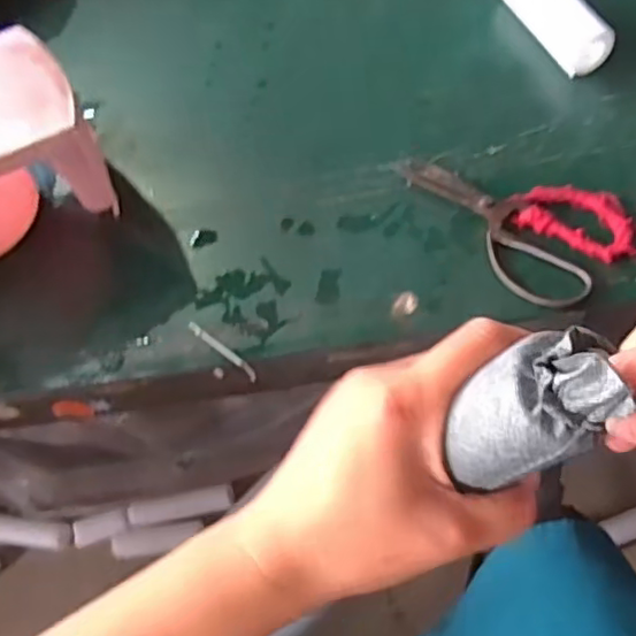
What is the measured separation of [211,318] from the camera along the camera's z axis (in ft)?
1.876

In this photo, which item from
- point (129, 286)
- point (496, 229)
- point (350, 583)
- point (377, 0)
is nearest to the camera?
point (350, 583)

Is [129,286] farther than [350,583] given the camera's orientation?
Yes

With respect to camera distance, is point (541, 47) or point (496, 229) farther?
point (541, 47)

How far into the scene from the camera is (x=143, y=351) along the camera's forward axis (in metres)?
0.574

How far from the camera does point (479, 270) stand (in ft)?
1.750

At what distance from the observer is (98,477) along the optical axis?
4.268ft

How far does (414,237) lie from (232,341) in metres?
0.160

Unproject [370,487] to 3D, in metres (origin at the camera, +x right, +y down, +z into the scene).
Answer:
(0.020, 0.060, 0.243)

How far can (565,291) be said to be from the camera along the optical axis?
0.504 meters

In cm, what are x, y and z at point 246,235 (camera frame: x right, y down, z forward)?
(-5.1, -6.3, 61.5)

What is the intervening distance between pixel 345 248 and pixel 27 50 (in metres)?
0.290

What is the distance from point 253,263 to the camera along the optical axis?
59.5cm

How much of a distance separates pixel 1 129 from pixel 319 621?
80.9 centimetres

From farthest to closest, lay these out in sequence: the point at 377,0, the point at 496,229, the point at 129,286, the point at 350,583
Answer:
the point at 377,0 → the point at 129,286 → the point at 496,229 → the point at 350,583

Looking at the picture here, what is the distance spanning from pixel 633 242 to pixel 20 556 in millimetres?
1186

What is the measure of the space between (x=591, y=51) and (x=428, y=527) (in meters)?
0.517

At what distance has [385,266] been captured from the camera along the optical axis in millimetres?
559

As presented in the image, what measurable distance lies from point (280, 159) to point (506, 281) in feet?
0.807

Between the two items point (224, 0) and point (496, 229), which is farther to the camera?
point (224, 0)

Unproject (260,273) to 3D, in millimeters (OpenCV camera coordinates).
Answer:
(-39, -32, 588)

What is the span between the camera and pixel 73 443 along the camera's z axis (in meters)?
1.184

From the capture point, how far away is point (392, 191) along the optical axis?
0.598 meters
